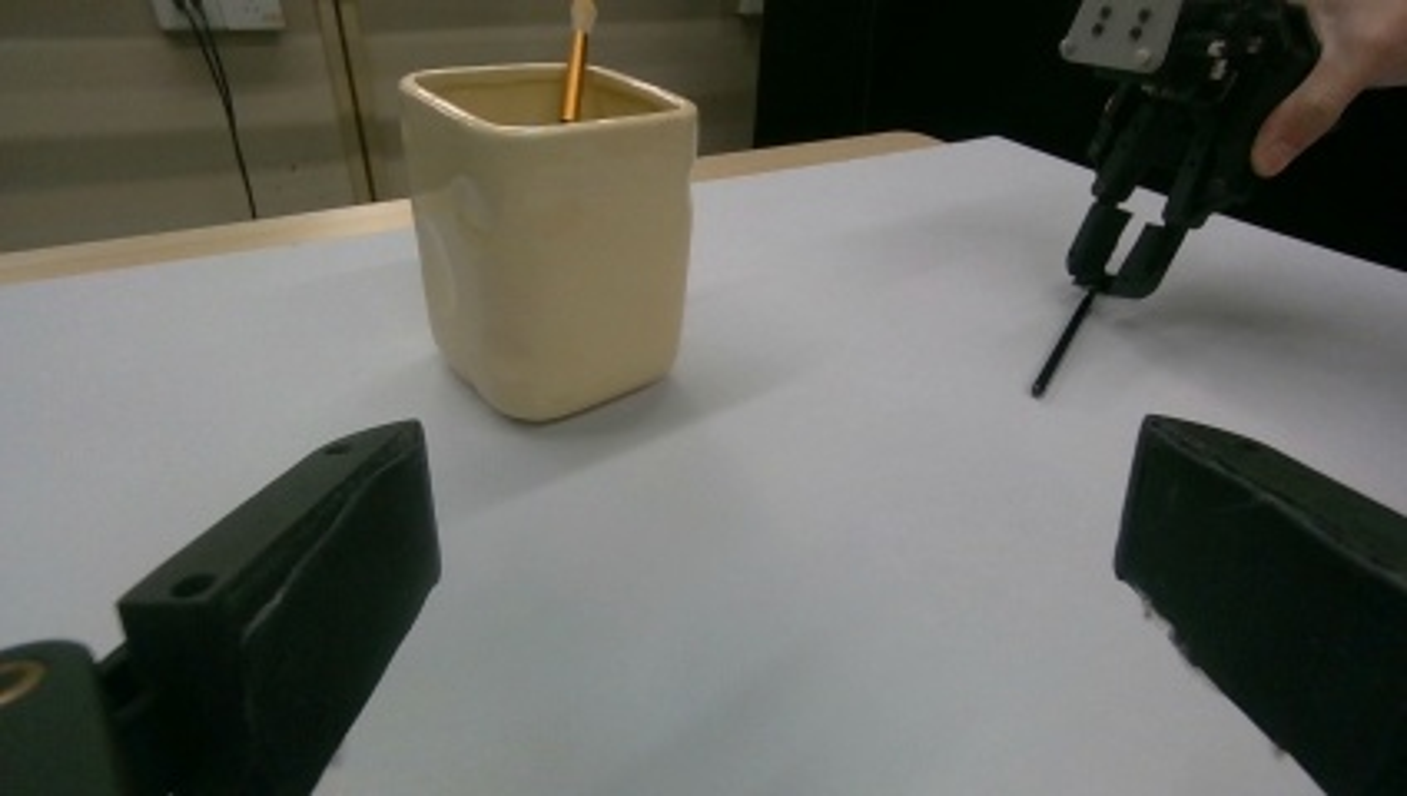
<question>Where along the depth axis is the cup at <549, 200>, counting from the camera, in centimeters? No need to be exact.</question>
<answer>Around 22 cm.</answer>
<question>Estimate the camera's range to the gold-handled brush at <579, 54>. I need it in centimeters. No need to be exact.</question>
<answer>28 cm from the camera.</answer>
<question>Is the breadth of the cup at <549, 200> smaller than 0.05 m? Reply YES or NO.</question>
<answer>NO.</answer>
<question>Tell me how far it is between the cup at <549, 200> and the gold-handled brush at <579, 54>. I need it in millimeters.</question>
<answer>~92 mm</answer>
